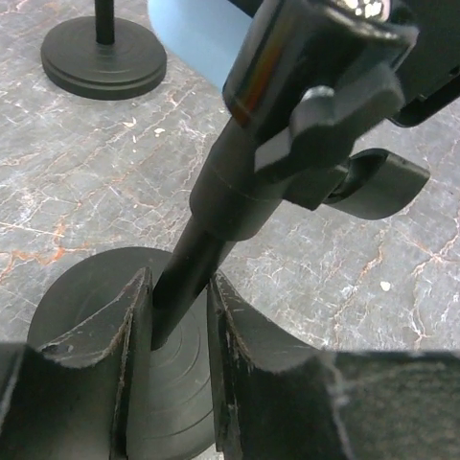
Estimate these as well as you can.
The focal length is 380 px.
Looking down the gripper's axis, how far ahead of the tips is the stand seen at (x=104, y=57)?
Around 24 cm.
What's the sideways correction so the jaws line up with the stand seen at (x=104, y=57)?
7 cm to the left.
